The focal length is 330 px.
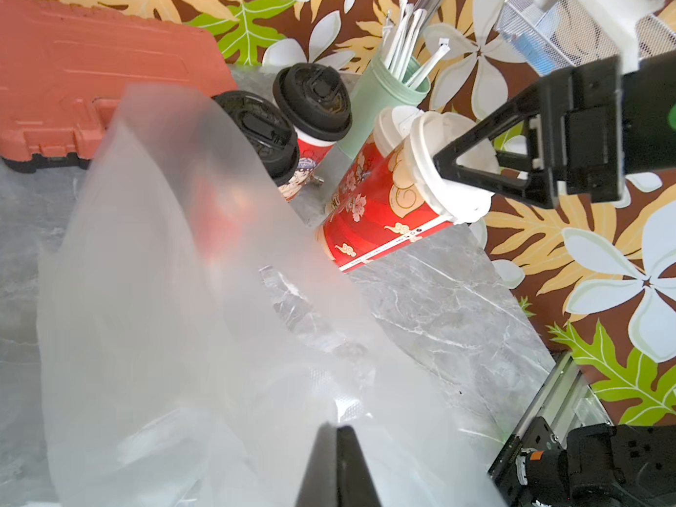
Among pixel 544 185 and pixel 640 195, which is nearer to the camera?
pixel 544 185

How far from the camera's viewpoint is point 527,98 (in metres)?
0.181

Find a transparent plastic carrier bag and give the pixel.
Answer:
(171, 301)

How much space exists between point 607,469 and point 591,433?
0.132 ft

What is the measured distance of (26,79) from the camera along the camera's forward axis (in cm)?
31.8

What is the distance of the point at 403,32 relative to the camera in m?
0.532

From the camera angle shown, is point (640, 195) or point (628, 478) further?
point (640, 195)

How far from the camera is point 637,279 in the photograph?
22.76 inches

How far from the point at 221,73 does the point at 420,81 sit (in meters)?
0.318

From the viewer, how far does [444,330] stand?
0.541 meters

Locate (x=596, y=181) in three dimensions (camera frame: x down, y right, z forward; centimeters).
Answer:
(-3.6, 13.7, 17.7)

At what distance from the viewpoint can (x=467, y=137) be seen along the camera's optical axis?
21.6 cm

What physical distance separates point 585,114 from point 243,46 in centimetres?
57.9

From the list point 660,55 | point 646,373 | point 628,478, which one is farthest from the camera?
point 646,373

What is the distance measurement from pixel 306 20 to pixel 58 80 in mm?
425

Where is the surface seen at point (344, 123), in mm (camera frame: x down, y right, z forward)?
(-129, 6, 353)

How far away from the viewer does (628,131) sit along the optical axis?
174mm

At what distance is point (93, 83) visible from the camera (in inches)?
13.90
